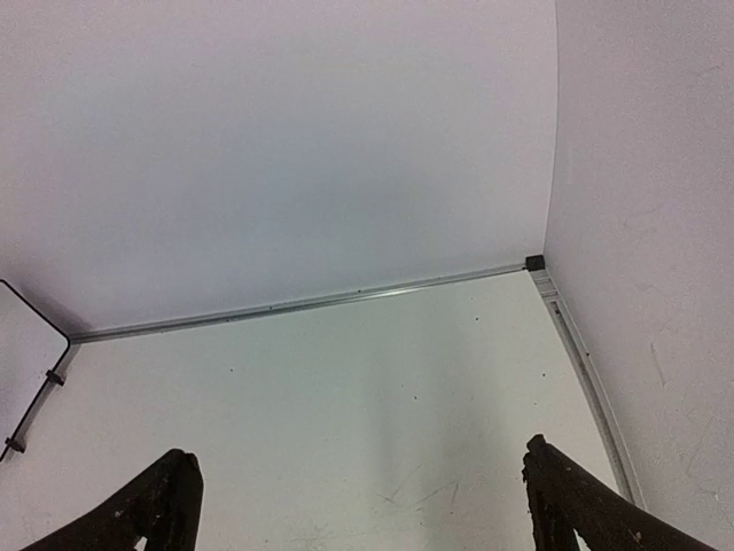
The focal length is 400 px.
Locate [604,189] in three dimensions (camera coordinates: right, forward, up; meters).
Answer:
(0.268, 0.365, 0.095)

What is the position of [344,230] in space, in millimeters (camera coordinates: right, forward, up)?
(-20, 564, 68)

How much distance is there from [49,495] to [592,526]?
0.70 meters

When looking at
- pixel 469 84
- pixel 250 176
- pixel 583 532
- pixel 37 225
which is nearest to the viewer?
pixel 583 532

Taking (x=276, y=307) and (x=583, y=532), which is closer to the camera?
(x=583, y=532)

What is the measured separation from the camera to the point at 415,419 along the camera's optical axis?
0.44 metres

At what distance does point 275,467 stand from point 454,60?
52.2 centimetres

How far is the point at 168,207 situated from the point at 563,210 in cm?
56.3

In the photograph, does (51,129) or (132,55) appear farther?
(51,129)

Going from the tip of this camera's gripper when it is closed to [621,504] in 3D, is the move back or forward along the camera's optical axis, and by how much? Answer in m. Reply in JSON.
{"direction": "back", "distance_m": 0.035}

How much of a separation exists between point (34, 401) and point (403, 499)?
0.67m

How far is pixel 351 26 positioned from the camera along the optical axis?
377mm

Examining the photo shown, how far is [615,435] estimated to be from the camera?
14.01 inches

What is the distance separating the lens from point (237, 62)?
0.40m

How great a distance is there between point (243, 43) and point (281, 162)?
0.16 m

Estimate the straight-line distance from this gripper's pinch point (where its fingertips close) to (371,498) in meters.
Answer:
0.34

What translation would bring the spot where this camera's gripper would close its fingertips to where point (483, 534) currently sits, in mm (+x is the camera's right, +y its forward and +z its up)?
(123, 232, -206)

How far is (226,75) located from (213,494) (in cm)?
50.3

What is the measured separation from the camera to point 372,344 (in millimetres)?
537

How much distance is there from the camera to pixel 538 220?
554mm

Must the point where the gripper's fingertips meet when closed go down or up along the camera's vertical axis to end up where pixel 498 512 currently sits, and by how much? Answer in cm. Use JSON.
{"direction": "down", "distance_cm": 18.9}

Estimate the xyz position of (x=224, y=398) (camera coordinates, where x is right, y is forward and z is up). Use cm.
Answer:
(-18.9, 51.6, -17.0)

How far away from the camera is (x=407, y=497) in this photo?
0.37 metres

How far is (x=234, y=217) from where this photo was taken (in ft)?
1.79

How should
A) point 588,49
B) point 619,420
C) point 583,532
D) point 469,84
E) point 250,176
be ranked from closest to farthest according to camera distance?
point 583,532
point 588,49
point 619,420
point 469,84
point 250,176

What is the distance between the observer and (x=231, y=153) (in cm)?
47.8

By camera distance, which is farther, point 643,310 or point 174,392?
point 174,392
